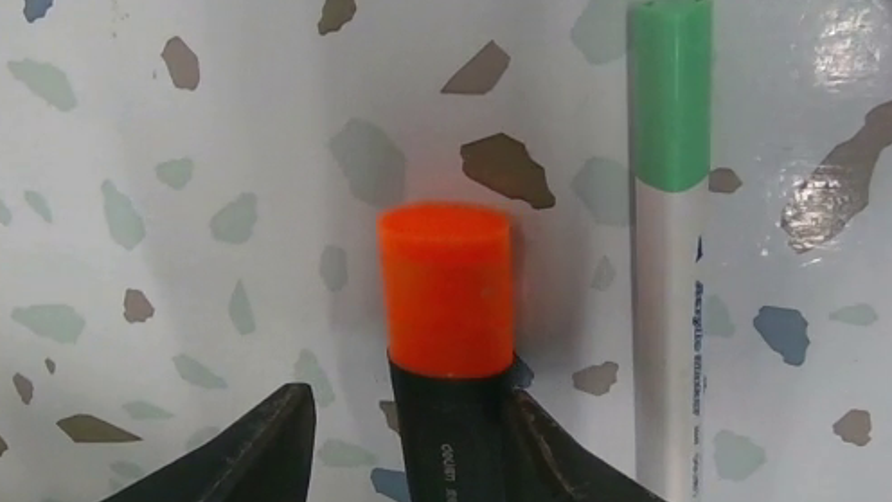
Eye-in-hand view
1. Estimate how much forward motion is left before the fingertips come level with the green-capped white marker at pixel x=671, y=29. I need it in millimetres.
The green-capped white marker at pixel x=671, y=29: 27 millimetres.
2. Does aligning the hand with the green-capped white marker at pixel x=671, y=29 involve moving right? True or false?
True
